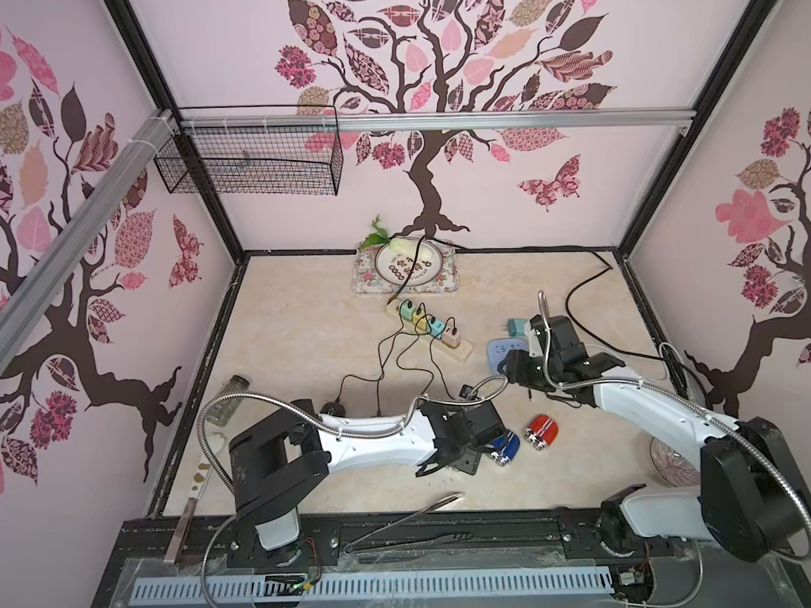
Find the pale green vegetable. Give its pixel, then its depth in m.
(402, 246), 1.183 m
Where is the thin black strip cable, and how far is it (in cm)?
(426, 238), 123.7 cm
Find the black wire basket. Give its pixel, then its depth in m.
(308, 161), 0.809 m
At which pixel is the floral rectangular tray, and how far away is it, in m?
(366, 278), 1.159 m
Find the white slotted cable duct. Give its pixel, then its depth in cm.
(543, 578), 71.9 cm
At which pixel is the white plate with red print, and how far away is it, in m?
(428, 265), 1.184 m
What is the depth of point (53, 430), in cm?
63.4
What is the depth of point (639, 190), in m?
1.147
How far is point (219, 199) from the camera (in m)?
1.108
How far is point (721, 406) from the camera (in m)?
0.903
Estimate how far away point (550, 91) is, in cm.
91.8
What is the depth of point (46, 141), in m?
0.623
